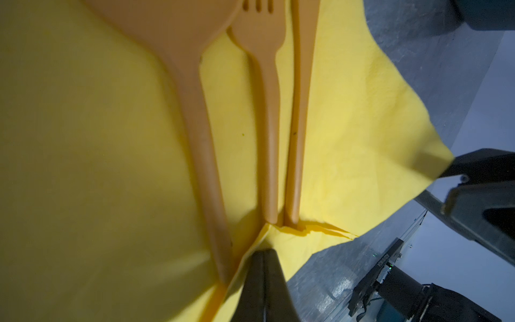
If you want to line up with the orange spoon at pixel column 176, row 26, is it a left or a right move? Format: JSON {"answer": "left"}
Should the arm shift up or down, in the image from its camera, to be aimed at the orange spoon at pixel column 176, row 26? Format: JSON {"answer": "up"}
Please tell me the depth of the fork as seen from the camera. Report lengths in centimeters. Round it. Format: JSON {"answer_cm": 6}
